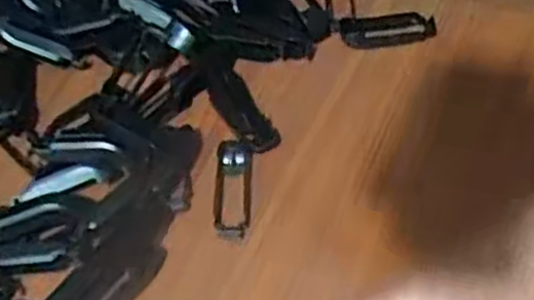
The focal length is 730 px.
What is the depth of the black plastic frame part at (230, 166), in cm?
38.7
